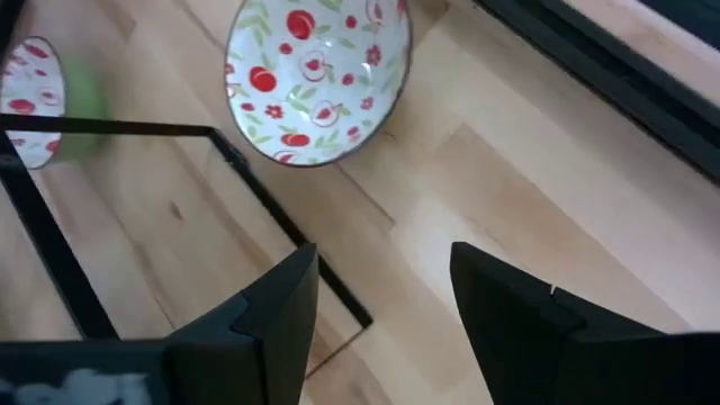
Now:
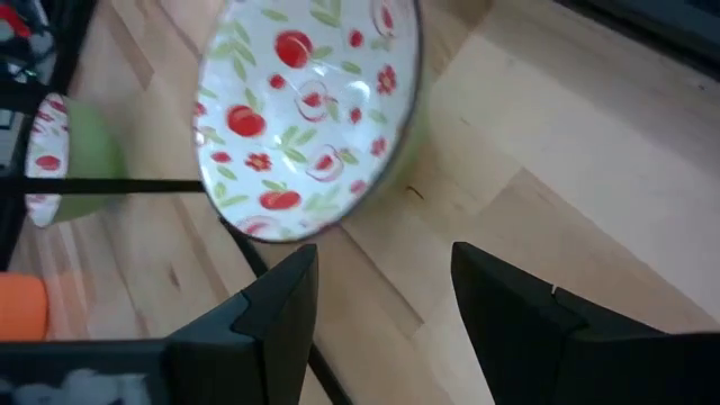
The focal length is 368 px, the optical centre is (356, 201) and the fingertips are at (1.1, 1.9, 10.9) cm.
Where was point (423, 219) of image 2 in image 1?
[396, 154]
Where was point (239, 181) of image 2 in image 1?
[263, 125]
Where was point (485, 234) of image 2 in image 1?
[438, 164]
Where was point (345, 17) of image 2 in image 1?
[344, 5]
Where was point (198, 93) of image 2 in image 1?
[228, 56]
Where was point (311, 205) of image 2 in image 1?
[318, 143]
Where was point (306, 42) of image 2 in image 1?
[311, 20]
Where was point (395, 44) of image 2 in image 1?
[382, 30]
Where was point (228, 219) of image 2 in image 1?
[264, 153]
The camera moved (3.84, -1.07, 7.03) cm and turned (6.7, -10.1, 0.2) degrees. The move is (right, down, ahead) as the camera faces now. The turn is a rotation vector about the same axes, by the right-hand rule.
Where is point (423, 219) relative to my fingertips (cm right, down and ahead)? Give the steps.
Same point in image 1: (396, 154)
Lens distortion: small
Corrected for the turn = (396, 154) rotated by (-6.7, 10.1, -0.2) degrees = (463, 196)
Disparity in x = 463 − 423 = 40 px
Pixels from centre = 463 − 356 = 107 px
Depth = (focal length × move right − pixels from centre × move ahead) ÷ disparity = (368 × 3.84 − 107 × 7.03) ÷ 40 = (1413.12 − 752.21) ÷ 40 = 660.91 ÷ 40 = 16.5 cm
Right of the camera = (x − centre x) × depth ÷ focal length = (423 − 356) × 16.5 ÷ 368 = 3.0 cm
Down from the camera = (y − centre y) × depth ÷ focal length = (219 − 201) × 16.5 ÷ 368 = 0.8 cm
Offset = (right, down, depth) − fingertips = (3.0, 0.8, 16.5) − (1.1, 1.9, 10.9) = (1.9, -1.1, 5.6) cm
If I closed now, would that point be between the fingertips? no
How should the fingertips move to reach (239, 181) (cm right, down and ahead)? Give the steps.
Same point in image 1: (263, 125)
Lens distortion: small
Corrected for the turn = (263, 125) rotated by (-6.7, 10.1, -0.2) degrees = (331, 171)
Disparity in x = 331 − 239 = 92 px
Pixels from centre = 331 − 356 = -25 px
Depth = (focal length × move right − pixels from centre × move ahead) ÷ disparity = (368 × 3.84 − (-25) × 7.03) ÷ 92 = (1413.12 − (-175.75)) ÷ 92 = 1588.87 ÷ 92 = 17.3 cm
Right of the camera = (x − centre x) × depth ÷ focal length = (239 − 356) × 17.3 ÷ 368 = -5.5 cm
Down from the camera = (y − centre y) × depth ÷ focal length = (181 − 201) × 17.3 ÷ 368 = -0.9 cm
Offset = (right, down, depth) − fingertips = (-5.5, -0.9, 17.3) − (1.1, 1.9, 10.9) = (-6.6, -2.8, 6.4) cm
If I closed now, would that point be between the fingertips? no
